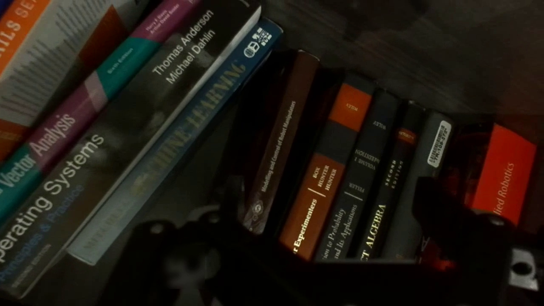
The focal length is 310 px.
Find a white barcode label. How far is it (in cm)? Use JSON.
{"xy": [437, 152], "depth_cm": 28.5}
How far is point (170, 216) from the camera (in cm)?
38.0
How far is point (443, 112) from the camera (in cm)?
29.5
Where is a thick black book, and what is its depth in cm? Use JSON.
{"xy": [352, 196], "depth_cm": 27.2}
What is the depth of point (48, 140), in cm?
20.1
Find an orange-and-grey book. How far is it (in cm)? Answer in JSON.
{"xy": [299, 237], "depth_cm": 25.0}
